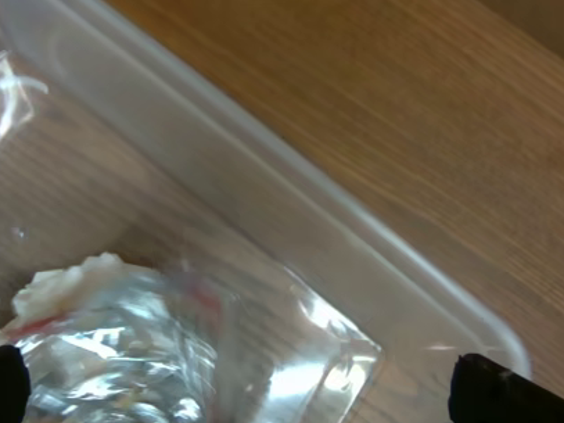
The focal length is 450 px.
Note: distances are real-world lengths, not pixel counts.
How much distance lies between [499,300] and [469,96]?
0.137 meters

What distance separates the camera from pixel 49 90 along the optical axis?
0.855 feet

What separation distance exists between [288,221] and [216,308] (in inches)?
2.85

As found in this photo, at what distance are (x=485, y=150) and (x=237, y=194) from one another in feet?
0.583

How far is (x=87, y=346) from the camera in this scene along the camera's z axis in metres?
0.202

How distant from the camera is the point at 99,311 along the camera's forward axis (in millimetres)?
209

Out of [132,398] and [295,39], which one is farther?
[295,39]

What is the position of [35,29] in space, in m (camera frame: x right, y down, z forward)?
(-0.129, -0.095, 0.224)

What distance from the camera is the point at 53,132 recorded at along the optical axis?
256 mm

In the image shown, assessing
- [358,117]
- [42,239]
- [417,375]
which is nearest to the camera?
[42,239]

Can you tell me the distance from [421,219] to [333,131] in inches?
3.09

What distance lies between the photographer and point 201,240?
0.258m

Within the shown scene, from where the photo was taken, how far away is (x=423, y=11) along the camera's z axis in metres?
0.331

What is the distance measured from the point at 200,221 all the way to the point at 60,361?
104 millimetres

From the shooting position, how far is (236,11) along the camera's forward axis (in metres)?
0.303

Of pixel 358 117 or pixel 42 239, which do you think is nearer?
pixel 42 239

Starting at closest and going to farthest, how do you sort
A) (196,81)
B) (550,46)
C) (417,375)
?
(196,81)
(417,375)
(550,46)

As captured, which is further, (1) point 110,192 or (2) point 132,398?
(1) point 110,192

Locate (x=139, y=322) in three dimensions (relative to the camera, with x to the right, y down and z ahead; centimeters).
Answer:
(-7.0, 5.4, 21.4)

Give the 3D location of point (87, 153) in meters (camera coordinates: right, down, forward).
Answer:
(-0.115, -0.034, 0.257)

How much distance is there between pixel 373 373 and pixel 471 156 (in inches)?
6.11

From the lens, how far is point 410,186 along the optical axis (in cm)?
29.4

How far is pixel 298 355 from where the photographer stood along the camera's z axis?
0.829 ft
